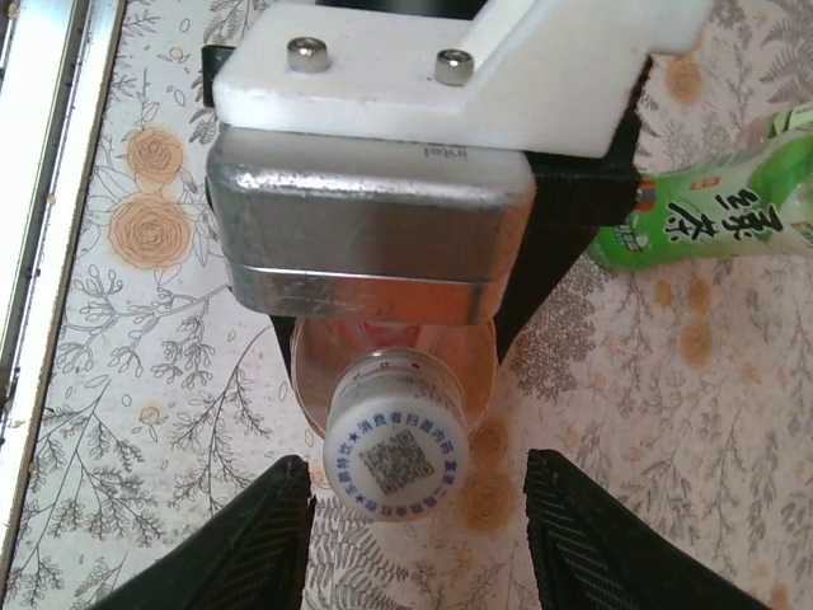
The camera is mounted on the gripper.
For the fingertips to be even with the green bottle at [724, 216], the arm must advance 18.2 centimetres.
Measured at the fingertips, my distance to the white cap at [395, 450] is 0.7 centimetres.
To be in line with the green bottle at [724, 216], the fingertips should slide 16.4 centimetres to the right.
